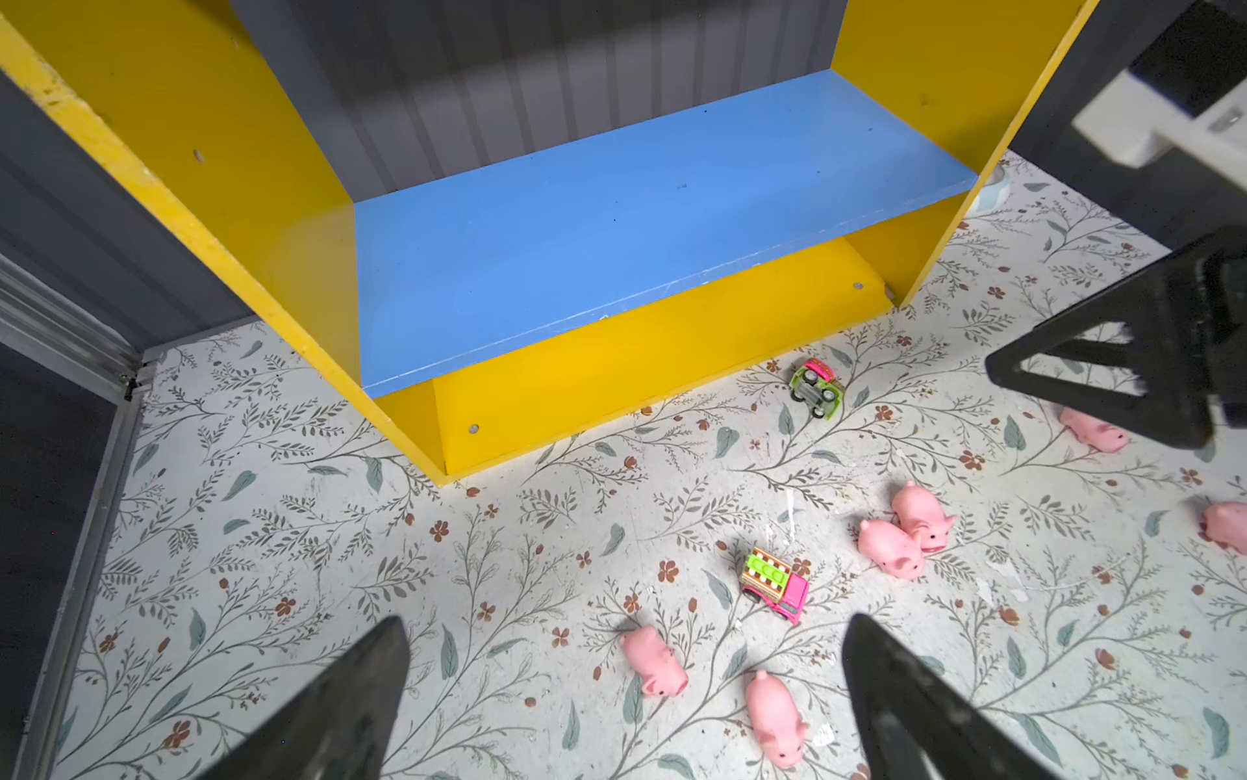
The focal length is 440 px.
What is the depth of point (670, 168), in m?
0.384
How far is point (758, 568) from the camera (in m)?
0.314
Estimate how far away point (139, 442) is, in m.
0.446
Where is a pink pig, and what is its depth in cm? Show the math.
Pixel: (781, 729)
Edges: (754, 731), (796, 707)
Apparent size = √((796 − 754)² + (731 − 707)²) = 48 px
Actual size ≈ 3.0 cm
Distance = focal length × actual size / apparent size = 440 × 3.0 / 48 = 27.5 cm
